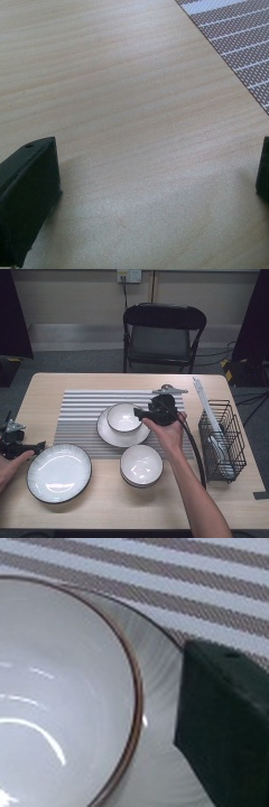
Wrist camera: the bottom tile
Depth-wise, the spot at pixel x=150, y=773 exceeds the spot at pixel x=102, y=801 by 0.072m.
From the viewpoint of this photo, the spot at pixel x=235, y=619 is 0.272m away.
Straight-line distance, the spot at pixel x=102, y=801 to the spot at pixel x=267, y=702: 0.075m.
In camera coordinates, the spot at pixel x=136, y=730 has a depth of 0.155m.
